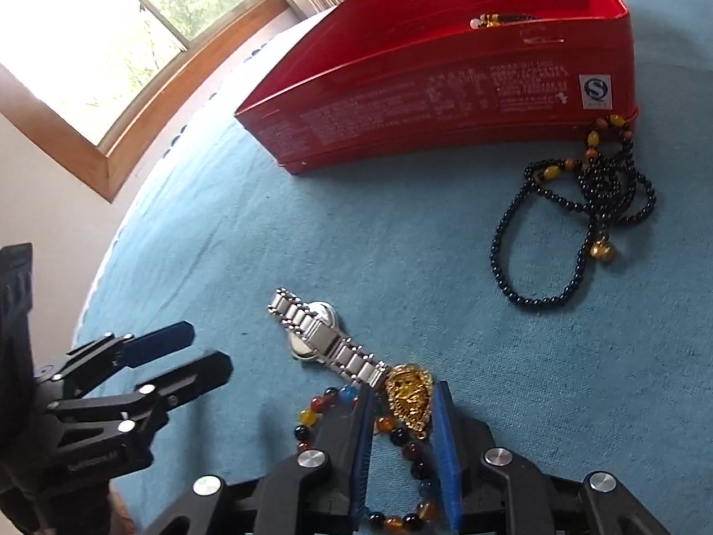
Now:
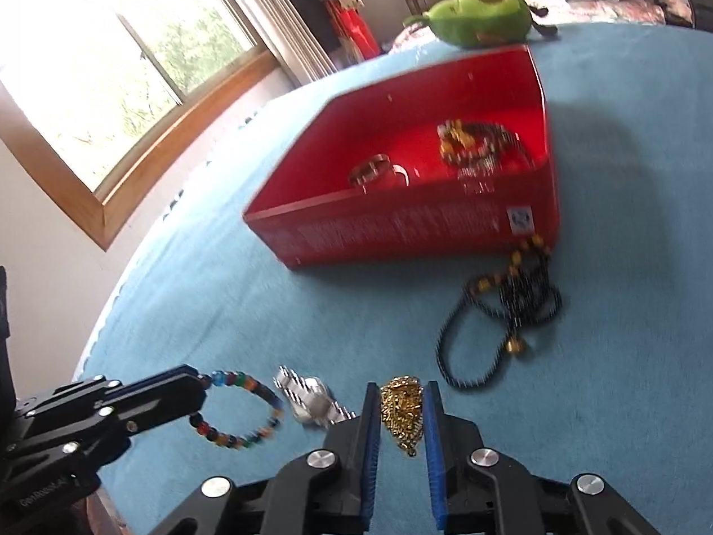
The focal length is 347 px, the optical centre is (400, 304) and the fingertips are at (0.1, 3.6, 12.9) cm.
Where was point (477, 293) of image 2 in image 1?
[543, 180]
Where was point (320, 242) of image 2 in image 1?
[331, 133]
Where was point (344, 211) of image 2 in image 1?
[360, 81]
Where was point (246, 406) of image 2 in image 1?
[236, 343]
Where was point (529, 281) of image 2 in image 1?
[612, 169]
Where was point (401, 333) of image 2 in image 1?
[439, 234]
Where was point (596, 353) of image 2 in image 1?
[704, 267]
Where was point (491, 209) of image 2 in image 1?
[558, 72]
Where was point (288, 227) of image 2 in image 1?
[290, 116]
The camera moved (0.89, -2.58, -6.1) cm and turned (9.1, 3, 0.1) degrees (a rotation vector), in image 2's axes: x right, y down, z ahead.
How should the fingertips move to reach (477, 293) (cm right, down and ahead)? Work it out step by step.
In image 1: (543, 180)
Lens distortion: too large to triangulate
Estimated depth ~ 21.6 cm
Right of the camera = (x - centre x) * depth / focal length = (477 - 400) * 21.6 / 347 = 4.8 cm
Down from the camera = (y - centre y) * depth / focal length = (293 - 304) * 21.6 / 347 = -0.7 cm
Offset = (right, down, depth) - fingertips = (4.8, -0.7, 21.6) - (0.1, 3.6, 12.9) = (4.7, -4.3, 8.7) cm
Would the fingertips close on that exact spot? no
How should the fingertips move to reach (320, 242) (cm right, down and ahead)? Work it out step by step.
In image 1: (331, 133)
Lens distortion: too large to triangulate
Estimated depth ~ 26.5 cm
Right of the camera ~ -6.3 cm
Down from the camera ~ -4.9 cm
Offset = (right, down, depth) - fingertips = (-6.3, -4.9, 26.5) - (0.1, 3.6, 12.9) = (-6.4, -8.5, 13.6) cm
Would the fingertips close on that exact spot? no
